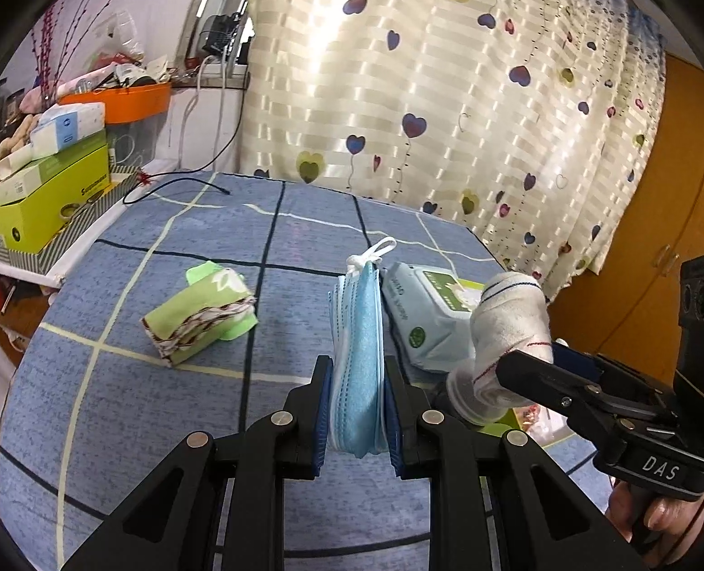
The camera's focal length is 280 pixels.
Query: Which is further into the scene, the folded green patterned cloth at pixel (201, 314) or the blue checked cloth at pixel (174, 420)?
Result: The folded green patterned cloth
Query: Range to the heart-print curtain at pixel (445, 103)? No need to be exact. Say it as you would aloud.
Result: Twenty-one inches
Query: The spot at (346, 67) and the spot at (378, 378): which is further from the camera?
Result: The spot at (346, 67)
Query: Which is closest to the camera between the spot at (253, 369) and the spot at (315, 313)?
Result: The spot at (253, 369)
